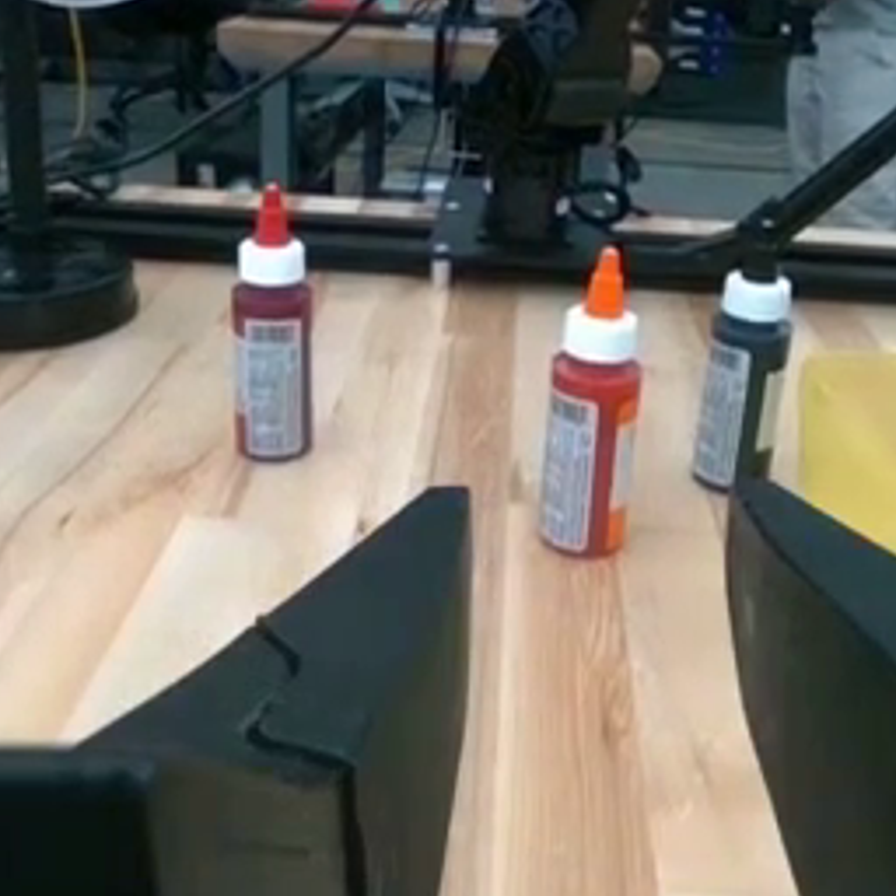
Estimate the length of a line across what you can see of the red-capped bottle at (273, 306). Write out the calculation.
Physical size ≈ 12.0 cm
Edges: (273, 187), (273, 460)
Size in the image = 460 − 187 = 273 px
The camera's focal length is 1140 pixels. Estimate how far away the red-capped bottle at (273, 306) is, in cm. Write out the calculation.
Depth = focal length × physical size / size in the image = 1140 × 12.0 / 273 = 50.1 cm
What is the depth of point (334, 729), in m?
0.062
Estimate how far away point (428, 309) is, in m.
0.701
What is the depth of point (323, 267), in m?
0.761
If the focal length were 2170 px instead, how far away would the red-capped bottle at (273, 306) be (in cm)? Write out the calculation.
Depth = focal length × physical size / size in the image = 2170 × 12.0 / 273 = 95.4 cm
